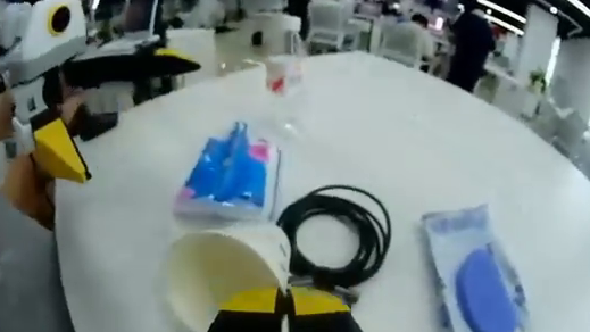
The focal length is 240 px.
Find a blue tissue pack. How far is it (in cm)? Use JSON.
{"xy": [231, 183], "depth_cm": 24.2}
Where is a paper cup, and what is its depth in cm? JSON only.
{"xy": [212, 265], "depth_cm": 11.5}
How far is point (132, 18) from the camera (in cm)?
50.5
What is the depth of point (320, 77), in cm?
59.3
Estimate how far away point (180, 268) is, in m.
0.117
